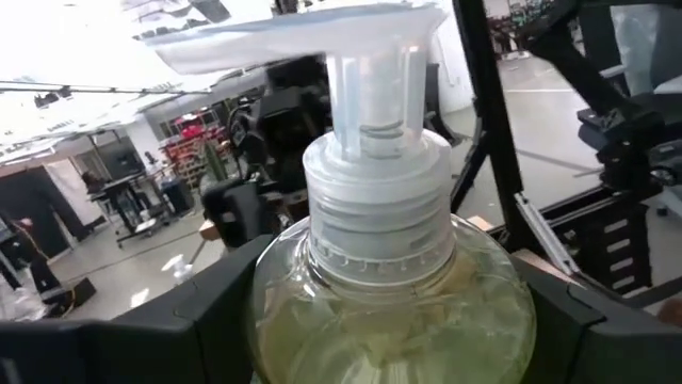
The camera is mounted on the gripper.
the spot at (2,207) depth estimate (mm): 4042
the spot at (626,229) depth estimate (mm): 671
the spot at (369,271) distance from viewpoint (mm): 76
